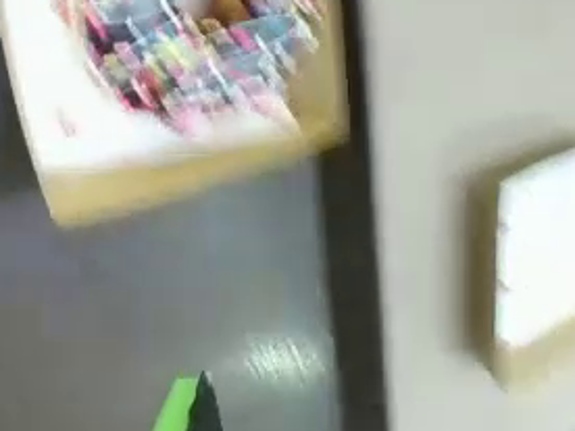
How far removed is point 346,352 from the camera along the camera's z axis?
1.313ft

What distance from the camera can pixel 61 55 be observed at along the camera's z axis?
0.860ft

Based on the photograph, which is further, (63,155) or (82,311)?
(82,311)

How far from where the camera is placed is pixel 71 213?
0.27 meters

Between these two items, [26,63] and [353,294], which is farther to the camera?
[353,294]

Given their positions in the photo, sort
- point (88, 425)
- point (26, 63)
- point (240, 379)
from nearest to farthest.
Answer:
point (26, 63) → point (88, 425) → point (240, 379)

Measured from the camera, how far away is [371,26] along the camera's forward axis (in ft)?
1.19

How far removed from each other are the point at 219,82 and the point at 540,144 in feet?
0.83

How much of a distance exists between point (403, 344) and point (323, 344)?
62 mm

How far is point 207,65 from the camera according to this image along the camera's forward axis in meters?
0.28

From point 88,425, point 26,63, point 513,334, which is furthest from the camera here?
point 513,334

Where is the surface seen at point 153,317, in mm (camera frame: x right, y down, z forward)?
(-62, 47, 340)

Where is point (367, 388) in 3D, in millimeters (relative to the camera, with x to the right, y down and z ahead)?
(42, 95, 404)

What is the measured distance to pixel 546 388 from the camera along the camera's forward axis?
532mm

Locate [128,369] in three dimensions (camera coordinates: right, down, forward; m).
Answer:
(-0.075, 0.071, 0.341)

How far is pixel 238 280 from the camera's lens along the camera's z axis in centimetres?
35.9

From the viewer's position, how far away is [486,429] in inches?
19.89

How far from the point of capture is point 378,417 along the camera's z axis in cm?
41.0

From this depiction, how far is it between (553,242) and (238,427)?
0.25m

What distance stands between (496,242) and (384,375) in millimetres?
109

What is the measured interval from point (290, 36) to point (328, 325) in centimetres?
16.8

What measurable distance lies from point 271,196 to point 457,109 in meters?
0.12

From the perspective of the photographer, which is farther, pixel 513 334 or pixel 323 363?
pixel 513 334
